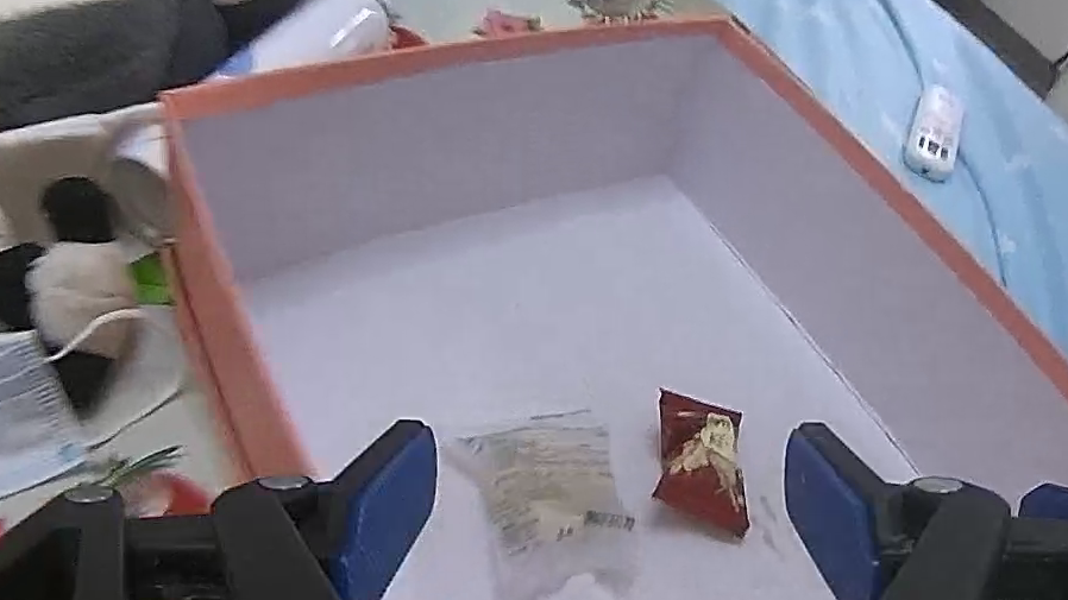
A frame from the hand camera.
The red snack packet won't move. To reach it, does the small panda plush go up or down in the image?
down
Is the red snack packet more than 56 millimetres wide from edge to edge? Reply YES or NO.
NO
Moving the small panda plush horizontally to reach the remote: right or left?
right
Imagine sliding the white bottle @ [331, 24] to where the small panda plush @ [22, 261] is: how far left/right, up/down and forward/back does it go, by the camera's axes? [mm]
92 left / 132 down / 162 back
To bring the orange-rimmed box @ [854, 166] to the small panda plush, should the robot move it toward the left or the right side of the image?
left
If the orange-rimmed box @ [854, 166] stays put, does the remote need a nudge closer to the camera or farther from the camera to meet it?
closer
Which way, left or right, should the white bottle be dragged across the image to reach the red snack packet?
right
